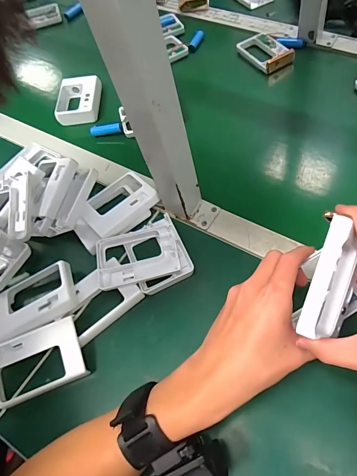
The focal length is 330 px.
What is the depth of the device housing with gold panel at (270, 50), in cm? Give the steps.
Edges: (243, 41), (287, 66)
True size ≈ 9.4 cm
Apparent size = sqrt((287 - 243)^2 + (66 - 41)^2) = 51 px
Depth = focal length * true size / apparent size = 330 * 9.4 / 51 = 60.8 cm
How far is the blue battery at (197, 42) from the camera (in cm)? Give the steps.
Edges: (202, 30), (189, 52)
True size ≈ 4.9 cm
Apparent size = sqrt((202 - 189)^2 + (52 - 30)^2) = 26 px
Depth = focal length * true size / apparent size = 330 * 4.9 / 26 = 62.2 cm
